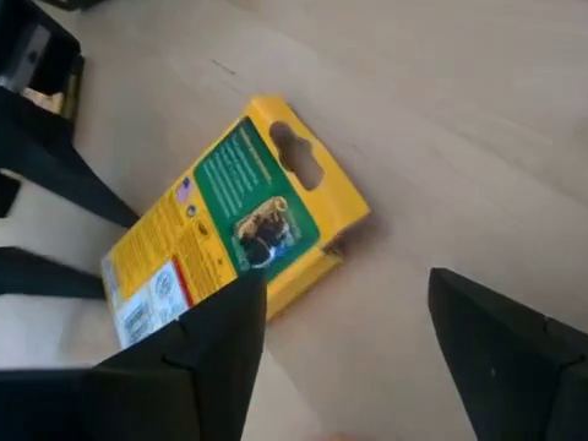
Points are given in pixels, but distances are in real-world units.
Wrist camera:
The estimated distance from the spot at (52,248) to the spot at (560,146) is 0.264 metres.
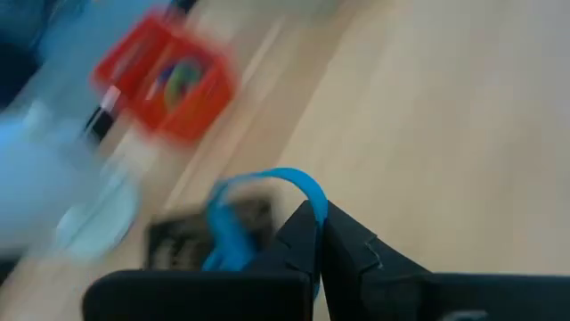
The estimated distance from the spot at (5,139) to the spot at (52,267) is 0.175 metres.
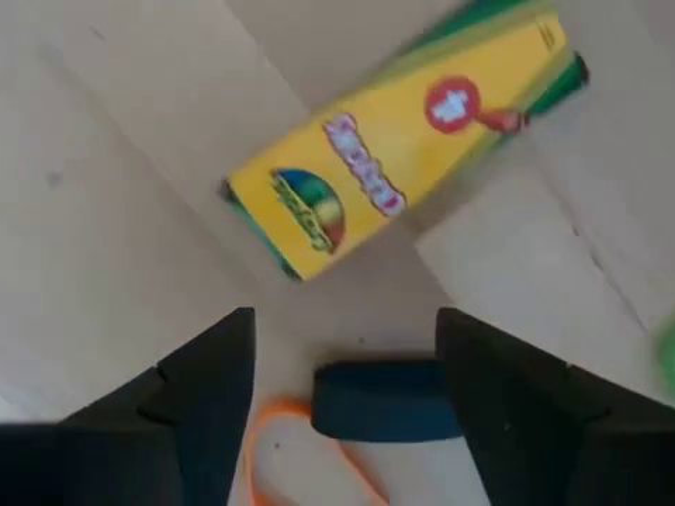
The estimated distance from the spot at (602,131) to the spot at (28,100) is 0.173 metres.
